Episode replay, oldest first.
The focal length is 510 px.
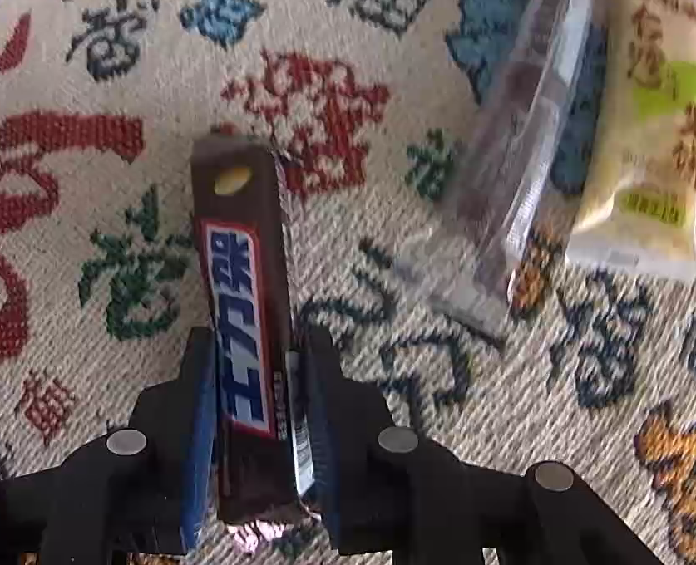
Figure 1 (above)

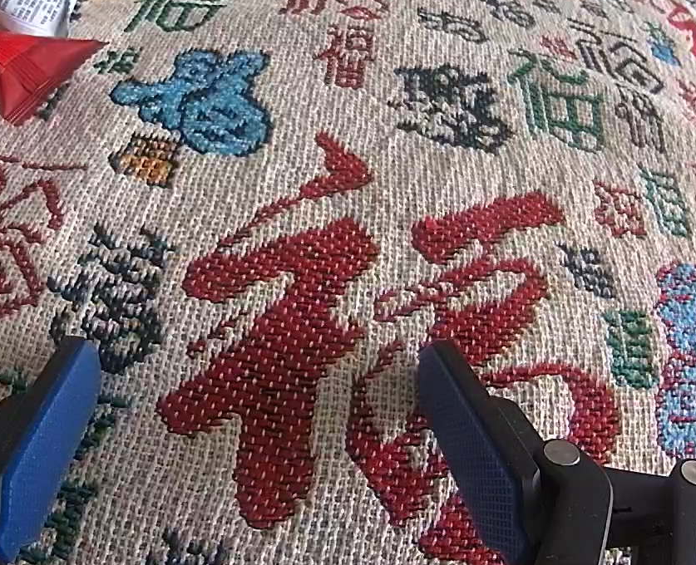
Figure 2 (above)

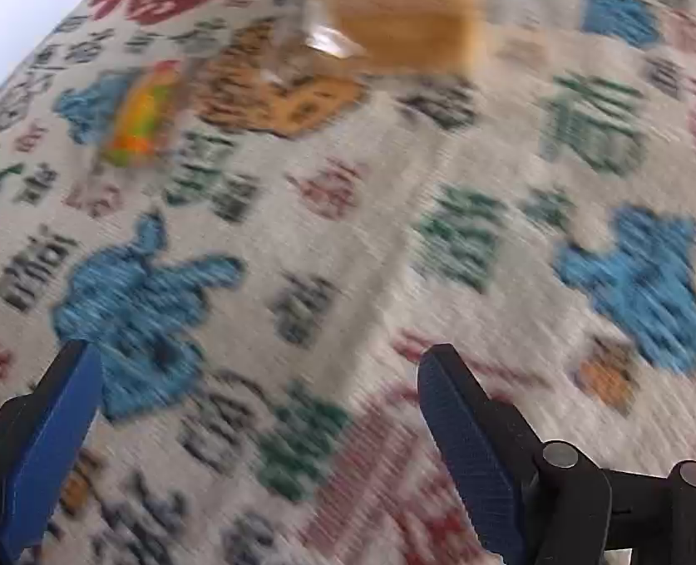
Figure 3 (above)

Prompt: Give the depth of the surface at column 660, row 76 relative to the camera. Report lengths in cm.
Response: Roughly 18.5 cm

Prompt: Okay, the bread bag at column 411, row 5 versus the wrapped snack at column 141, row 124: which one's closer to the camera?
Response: The bread bag

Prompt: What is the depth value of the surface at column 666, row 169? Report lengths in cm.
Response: Roughly 16.5 cm

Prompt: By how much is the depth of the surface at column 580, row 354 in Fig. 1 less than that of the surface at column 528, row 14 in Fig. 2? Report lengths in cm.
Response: 10.7 cm

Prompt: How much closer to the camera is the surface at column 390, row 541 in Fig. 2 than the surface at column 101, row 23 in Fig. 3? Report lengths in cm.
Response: 16.9 cm

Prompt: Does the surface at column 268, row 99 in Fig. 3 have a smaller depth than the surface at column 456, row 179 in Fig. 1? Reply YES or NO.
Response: NO

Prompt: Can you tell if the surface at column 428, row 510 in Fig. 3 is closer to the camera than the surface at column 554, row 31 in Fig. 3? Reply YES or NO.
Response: YES

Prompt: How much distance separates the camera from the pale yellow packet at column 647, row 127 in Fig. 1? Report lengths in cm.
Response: Roughly 11.6 cm

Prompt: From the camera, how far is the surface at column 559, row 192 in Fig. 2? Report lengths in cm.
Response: Roughly 16.6 cm

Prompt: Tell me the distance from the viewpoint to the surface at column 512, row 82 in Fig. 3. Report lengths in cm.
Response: Roughly 19.5 cm

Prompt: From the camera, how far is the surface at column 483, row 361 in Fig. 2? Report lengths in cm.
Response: Roughly 13.1 cm

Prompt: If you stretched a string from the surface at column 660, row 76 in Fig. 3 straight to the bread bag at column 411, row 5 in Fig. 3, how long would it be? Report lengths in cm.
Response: Roughly 12.1 cm

